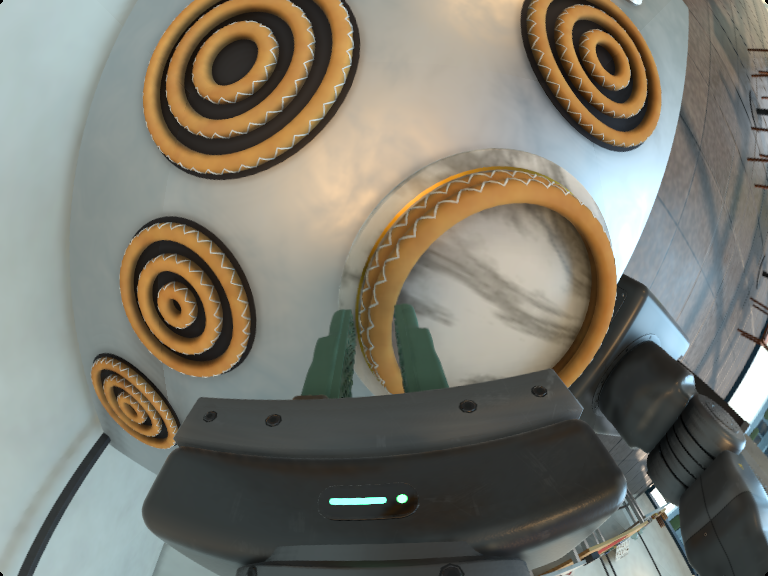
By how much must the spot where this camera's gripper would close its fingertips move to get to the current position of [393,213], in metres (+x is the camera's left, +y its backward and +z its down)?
(-0.012, -0.029, -0.070)

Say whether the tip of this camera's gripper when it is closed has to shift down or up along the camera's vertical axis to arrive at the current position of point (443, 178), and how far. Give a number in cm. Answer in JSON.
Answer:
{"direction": "up", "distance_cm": 9.4}

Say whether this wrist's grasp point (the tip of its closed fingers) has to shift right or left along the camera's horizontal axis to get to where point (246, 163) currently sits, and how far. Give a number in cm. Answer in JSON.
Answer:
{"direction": "left", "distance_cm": 10.5}

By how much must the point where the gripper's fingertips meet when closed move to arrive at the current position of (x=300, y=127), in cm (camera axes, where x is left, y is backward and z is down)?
(5.8, -2.7, -14.2)

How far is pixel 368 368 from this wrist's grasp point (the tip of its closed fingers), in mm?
90

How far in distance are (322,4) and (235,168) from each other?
0.525 feet

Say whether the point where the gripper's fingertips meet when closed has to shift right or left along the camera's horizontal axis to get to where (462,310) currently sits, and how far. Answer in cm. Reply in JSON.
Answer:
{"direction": "right", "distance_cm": 6.7}

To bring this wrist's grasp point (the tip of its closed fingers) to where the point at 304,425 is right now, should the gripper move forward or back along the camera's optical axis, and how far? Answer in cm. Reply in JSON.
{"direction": "back", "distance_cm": 9.8}

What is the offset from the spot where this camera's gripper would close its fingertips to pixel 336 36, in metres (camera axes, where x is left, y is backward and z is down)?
(0.032, 0.001, -0.216)

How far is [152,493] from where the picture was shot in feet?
0.13

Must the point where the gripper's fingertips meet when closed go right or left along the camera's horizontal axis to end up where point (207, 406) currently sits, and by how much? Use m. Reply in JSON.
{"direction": "left", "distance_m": 0.048}

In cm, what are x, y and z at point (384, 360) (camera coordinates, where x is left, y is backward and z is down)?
(0.0, -20.1, 5.2)

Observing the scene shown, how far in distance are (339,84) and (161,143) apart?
0.17 metres

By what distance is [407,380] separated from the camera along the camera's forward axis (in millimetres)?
98

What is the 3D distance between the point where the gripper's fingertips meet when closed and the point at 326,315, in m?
0.12

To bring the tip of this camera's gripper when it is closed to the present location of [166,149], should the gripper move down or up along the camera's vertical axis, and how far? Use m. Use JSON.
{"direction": "up", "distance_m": 0.143}

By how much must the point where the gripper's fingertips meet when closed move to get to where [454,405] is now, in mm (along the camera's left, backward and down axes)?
(-23, 95, 10)

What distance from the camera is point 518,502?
0.04 m

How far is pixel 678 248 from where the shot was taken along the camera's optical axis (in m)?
1.08
